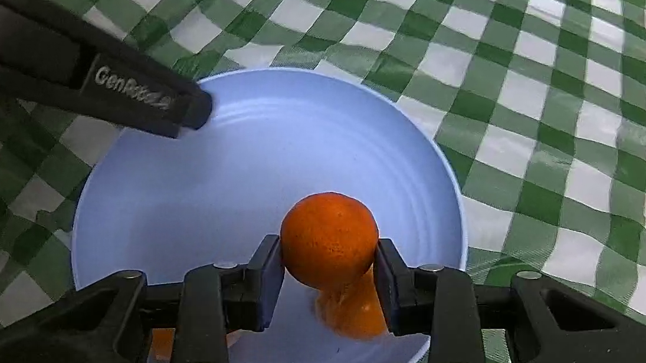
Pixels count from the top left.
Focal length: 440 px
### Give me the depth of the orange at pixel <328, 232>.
13.6 centimeters.

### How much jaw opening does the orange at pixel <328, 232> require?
3.1 centimeters.

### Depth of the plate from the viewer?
23.2 centimeters.

